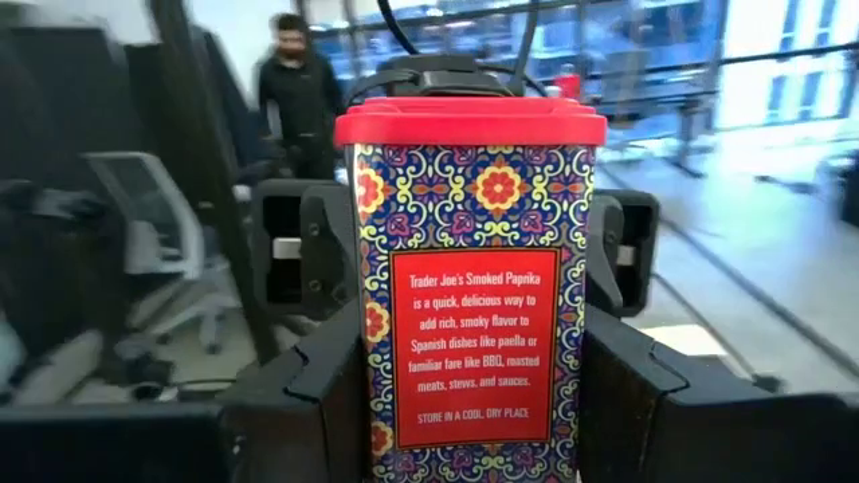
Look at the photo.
### Give the true size of the red flip lid at <454, 121> along its longest axis.
4.6cm.

